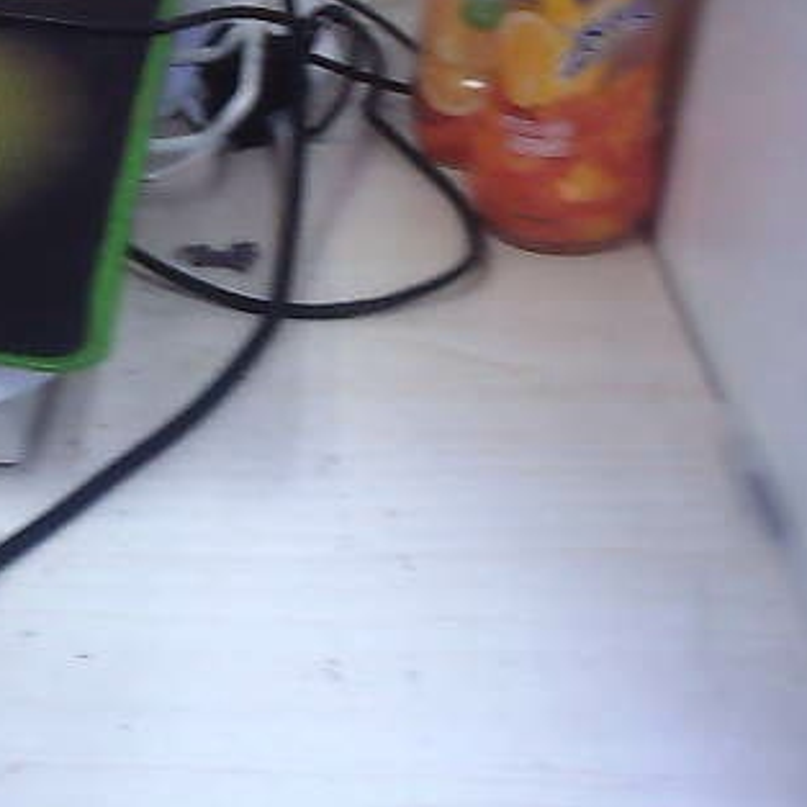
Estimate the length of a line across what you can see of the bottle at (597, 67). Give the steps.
True span ~ 5.5 cm
Edge pixels: (494, 55), (663, 76)
Span in the image = sqrt((663 - 494)**2 + (76 - 55)**2) = 170 px
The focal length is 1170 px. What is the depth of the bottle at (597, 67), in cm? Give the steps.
Depth = focal length * true span / span in the image = 1170 * 5.5 / 170 = 37.9 cm
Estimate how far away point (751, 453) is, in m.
0.328
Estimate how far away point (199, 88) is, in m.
0.456
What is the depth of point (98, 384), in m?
0.361
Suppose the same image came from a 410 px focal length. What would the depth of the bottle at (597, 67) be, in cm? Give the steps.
Depth = focal length * true span / span in the image = 410 * 5.5 / 170 = 13.3 cm
